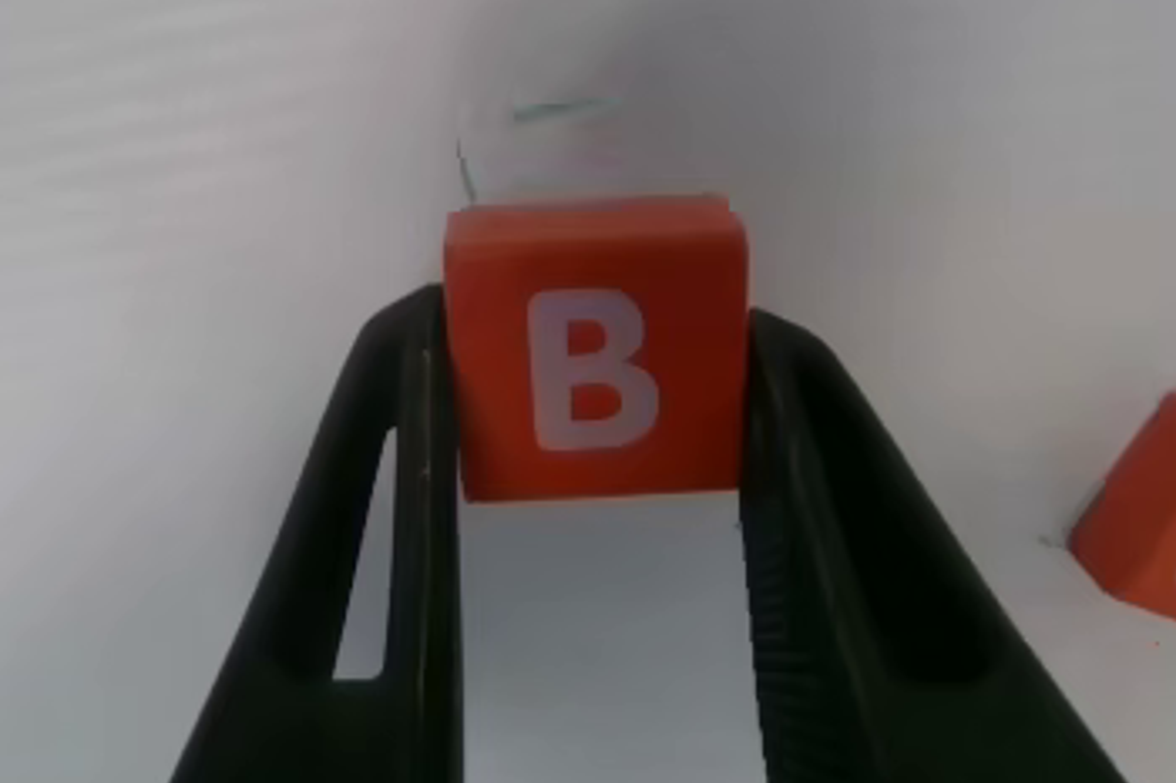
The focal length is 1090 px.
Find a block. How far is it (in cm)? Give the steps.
Position in the image: (599, 283)
Endpoints: (593, 204), (606, 496)
Apparent size = sqrt((606 - 593)**2 + (496 - 204)**2) = 292 px
Actual size ~ 3.0 cm
Depth = focal length * actual size / apparent size = 1090 * 3.0 / 292 = 11.2 cm
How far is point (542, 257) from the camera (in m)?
0.105
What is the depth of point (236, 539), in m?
0.169
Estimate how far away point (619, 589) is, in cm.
17.4
